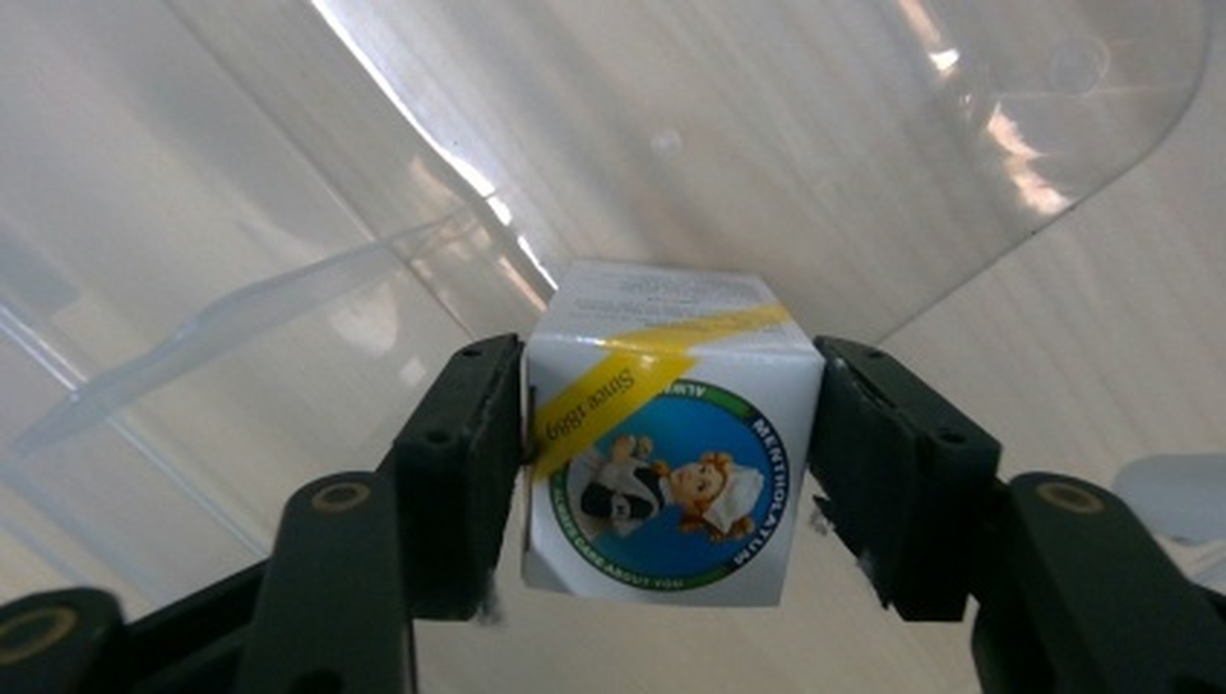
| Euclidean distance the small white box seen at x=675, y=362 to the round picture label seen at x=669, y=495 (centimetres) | 2 |
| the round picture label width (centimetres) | 3 |
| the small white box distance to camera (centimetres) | 8 |
